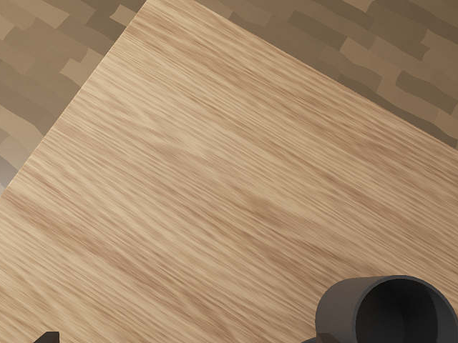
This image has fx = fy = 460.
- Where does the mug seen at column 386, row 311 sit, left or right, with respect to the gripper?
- With the gripper as reference, the mug seen at column 386, row 311 sits to the right.
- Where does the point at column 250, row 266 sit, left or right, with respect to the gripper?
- With the gripper as reference, the point at column 250, row 266 sits to the right.
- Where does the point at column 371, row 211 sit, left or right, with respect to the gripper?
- With the gripper as reference, the point at column 371, row 211 sits to the right.
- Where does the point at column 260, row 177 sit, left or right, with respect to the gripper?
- With the gripper as reference, the point at column 260, row 177 sits to the right.
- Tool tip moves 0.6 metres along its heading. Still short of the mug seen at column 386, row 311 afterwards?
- No
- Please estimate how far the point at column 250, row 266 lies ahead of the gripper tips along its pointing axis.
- The point at column 250, row 266 lies ahead of the gripper tips, along the gripper axis, by 28.8 centimetres.
